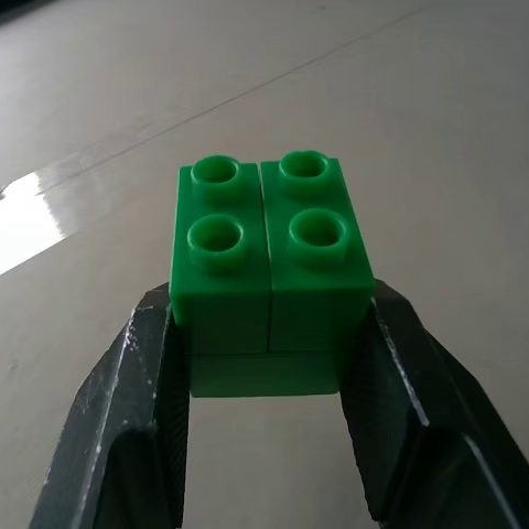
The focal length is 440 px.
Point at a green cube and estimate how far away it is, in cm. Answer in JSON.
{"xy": [220, 276], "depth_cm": 7.1}
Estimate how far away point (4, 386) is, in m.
0.154
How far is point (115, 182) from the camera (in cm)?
22.9
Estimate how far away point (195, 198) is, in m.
0.083
